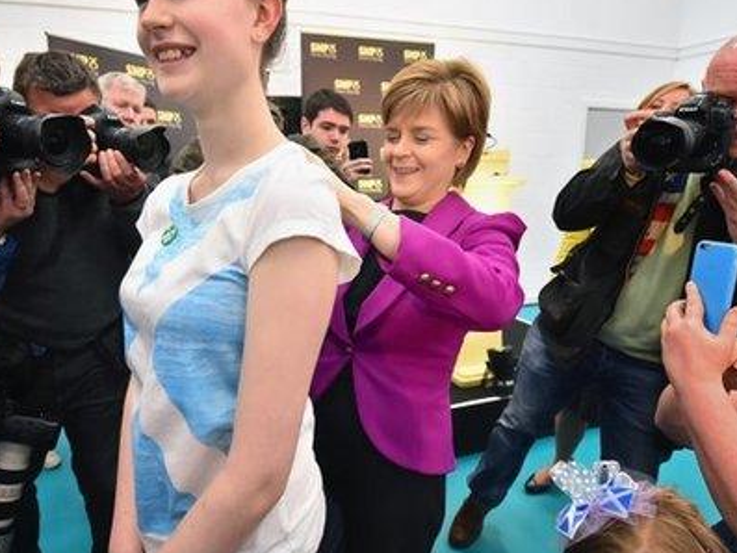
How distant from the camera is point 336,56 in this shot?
15.2ft

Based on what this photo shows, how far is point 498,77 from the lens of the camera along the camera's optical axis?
549 cm

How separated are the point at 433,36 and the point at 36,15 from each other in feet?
11.0

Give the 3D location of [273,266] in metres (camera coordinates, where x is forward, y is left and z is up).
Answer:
(0.58, 0.10, 0.01)

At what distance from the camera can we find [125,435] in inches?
33.7

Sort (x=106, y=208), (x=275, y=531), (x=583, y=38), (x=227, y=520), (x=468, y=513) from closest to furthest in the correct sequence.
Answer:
1. (x=227, y=520)
2. (x=275, y=531)
3. (x=106, y=208)
4. (x=468, y=513)
5. (x=583, y=38)

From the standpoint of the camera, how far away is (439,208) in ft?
4.00

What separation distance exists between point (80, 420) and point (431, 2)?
484 centimetres

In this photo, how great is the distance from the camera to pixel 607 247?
1636 mm

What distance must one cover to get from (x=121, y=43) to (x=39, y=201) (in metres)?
3.28

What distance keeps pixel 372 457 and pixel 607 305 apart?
3.05 ft

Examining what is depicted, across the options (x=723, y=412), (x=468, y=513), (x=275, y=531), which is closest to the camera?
(x=275, y=531)

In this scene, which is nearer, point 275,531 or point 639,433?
point 275,531

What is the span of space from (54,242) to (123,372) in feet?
1.40

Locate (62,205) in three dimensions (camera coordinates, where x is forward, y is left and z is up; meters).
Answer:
(1.48, 0.88, 0.21)

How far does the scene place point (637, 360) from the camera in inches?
66.7

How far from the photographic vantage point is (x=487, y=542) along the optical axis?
87.0 inches

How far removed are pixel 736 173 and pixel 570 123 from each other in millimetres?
4759

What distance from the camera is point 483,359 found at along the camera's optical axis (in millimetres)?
3087

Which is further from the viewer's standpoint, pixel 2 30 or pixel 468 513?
pixel 2 30

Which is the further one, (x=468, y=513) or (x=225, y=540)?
(x=468, y=513)

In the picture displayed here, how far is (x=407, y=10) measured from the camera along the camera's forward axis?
4.99m

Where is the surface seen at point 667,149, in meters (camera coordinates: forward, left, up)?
(1.37, -0.71, 0.31)
